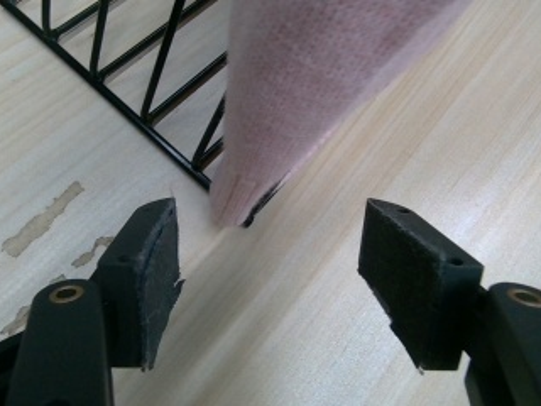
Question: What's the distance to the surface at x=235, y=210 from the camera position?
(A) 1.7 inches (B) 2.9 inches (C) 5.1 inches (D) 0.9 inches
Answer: C

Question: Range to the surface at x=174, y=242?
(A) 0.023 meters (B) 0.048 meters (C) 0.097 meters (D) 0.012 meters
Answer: C

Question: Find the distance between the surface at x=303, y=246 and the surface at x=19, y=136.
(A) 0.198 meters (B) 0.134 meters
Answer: B

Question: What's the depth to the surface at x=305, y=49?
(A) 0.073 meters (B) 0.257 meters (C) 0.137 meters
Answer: A

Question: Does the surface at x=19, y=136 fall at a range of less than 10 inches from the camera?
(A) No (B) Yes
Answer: B

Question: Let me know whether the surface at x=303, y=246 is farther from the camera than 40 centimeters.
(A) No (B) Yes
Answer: A

